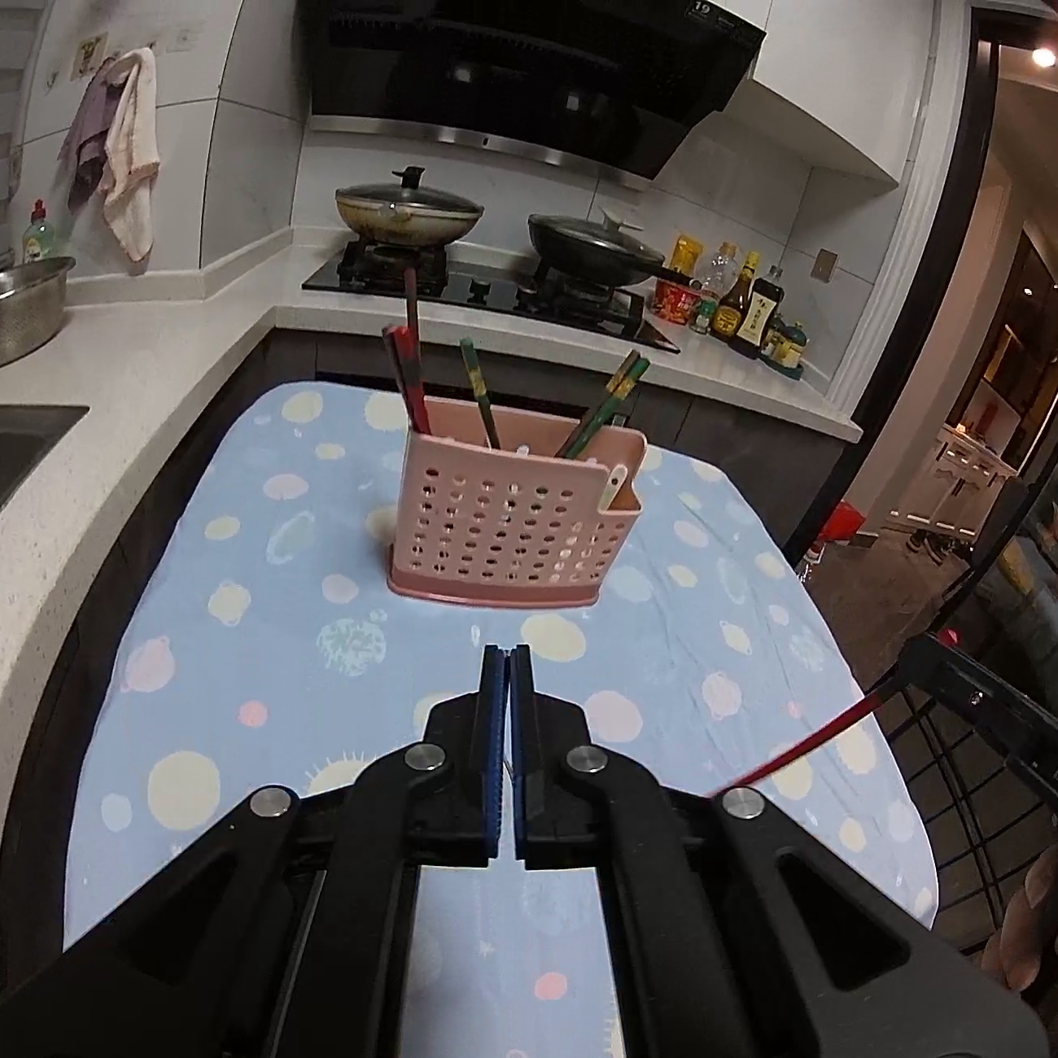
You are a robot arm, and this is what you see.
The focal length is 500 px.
Operator: Say the depth of the pink utensil holder. Use a full sentence.
Robot: By my estimate, the pink utensil holder is 35.8 cm from the camera.
Operator: What would you say the width of the pink utensil holder is? Use a full sentence.
Robot: Width-wise, the pink utensil holder comes in at 18.0 cm.
Operator: Which sits in front relative to the camera, the black hob or the blue dotted cloth? Use a full sentence.
Robot: Between the black hob and the blue dotted cloth, the lens is nearest to the blue dotted cloth.
Operator: What's the length of the vector from the pink utensil holder at [495, 526] to the black hob at [548, 295]? Reply in plain English.
Robot: Straight-line distance, the pink utensil holder at [495, 526] to the black hob at [548, 295]: 84.6 cm.
